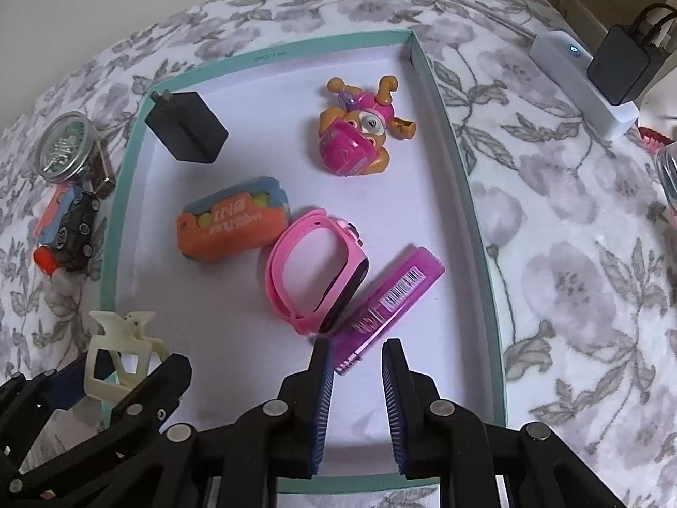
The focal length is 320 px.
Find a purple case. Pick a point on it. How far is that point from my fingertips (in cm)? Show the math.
Where the fingertips would meet: pixel (357, 352), depth ≈ 12.9 cm
Purple case: pixel (395, 295), depth ≈ 16.2 cm
Ahead = object depth − fingertip depth = 16.2 − 12.9 = 3.3 cm
Right of the fingertips ≈ 2.0 cm
Down from the fingertips ≈ -2.1 cm
Distance = √(ahead² + right² + down²) = √(3.3² + 2.0² + (-2.1)²) = 4.4 cm
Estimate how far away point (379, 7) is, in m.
0.252
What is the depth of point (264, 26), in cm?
25.6
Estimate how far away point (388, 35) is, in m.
0.202
